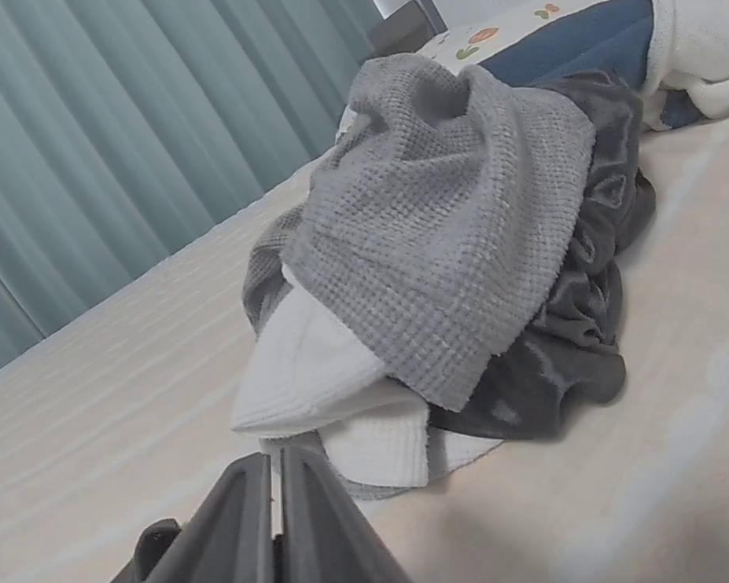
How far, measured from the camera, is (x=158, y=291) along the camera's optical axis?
695 millimetres

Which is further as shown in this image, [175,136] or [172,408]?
[175,136]

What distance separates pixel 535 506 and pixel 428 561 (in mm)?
41

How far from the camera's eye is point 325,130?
1.394m

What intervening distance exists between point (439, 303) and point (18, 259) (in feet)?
5.087

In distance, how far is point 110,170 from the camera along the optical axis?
1.124 meters

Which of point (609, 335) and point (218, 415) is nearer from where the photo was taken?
point (609, 335)

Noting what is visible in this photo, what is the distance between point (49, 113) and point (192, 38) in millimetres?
551

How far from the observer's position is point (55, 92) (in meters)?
0.976

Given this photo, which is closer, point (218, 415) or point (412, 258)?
point (412, 258)

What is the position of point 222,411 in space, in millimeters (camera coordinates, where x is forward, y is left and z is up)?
(264, 94, -84)

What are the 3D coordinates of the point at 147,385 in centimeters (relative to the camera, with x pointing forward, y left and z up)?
(36.1, 20.9, -9.8)

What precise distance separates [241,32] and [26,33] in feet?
2.487

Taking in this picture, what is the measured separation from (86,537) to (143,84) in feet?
4.371

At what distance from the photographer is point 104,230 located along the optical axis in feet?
3.831

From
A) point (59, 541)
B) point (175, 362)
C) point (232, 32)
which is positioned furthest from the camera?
point (232, 32)

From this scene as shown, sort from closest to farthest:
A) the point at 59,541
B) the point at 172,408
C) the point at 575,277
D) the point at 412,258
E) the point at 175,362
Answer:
the point at 412,258
the point at 575,277
the point at 59,541
the point at 172,408
the point at 175,362

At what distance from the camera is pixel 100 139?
3.549 feet

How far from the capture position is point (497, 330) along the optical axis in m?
0.125

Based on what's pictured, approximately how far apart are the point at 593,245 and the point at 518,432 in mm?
78

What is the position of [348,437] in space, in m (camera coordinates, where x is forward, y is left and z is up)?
(0.160, 0.005, -0.058)

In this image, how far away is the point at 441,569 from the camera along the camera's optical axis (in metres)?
0.129

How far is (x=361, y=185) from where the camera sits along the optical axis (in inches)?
5.59
